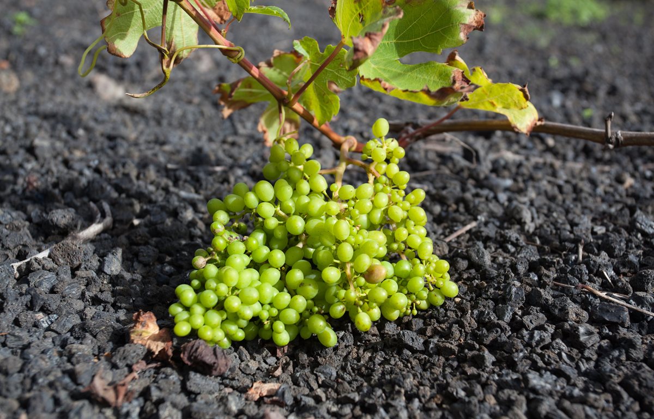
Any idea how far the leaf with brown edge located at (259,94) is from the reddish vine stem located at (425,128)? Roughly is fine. about 12 centimetres
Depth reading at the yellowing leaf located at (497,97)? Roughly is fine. about 54 centimetres
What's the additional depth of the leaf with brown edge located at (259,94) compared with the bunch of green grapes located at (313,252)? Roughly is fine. about 8 centimetres
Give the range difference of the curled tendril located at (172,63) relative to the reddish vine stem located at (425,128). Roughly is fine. about -9 centimetres
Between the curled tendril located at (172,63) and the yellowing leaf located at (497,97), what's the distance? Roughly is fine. about 21 centimetres
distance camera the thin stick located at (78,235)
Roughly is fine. about 58 centimetres
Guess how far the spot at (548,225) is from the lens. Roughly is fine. about 61 centimetres
